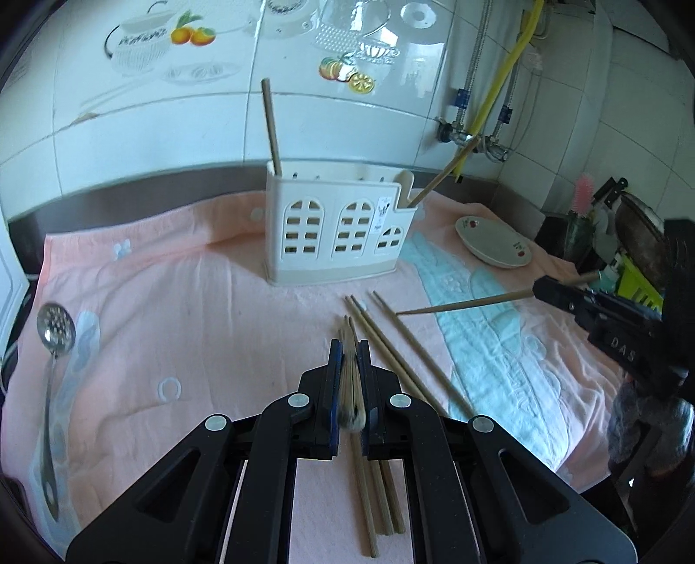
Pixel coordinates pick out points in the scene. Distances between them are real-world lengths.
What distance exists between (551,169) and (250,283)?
0.712m

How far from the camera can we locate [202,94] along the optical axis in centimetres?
25.9

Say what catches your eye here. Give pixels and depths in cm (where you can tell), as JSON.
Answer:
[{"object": "white dish", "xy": [493, 241], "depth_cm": 54.2}, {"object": "white utensil holder", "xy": [339, 234], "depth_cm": 31.3}, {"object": "slotted metal spoon", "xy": [54, 329]}]

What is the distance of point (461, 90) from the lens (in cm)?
38.6

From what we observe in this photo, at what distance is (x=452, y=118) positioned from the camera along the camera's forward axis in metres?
0.454

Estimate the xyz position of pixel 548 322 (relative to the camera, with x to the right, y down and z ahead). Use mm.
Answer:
(350, 74, 375)

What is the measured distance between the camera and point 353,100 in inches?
14.32

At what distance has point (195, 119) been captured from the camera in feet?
0.914

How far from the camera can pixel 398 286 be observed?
1.251 feet

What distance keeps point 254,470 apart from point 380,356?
9.61 inches

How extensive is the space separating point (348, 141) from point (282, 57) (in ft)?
0.613

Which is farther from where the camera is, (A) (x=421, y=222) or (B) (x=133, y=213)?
(A) (x=421, y=222)

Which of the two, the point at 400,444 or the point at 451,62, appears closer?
the point at 400,444

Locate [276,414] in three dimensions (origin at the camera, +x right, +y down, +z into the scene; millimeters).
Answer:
(-20, 37, 64)

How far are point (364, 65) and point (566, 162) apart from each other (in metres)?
0.542

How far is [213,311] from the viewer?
0.909 ft

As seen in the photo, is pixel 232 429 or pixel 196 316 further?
pixel 196 316

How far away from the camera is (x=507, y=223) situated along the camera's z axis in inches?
24.66
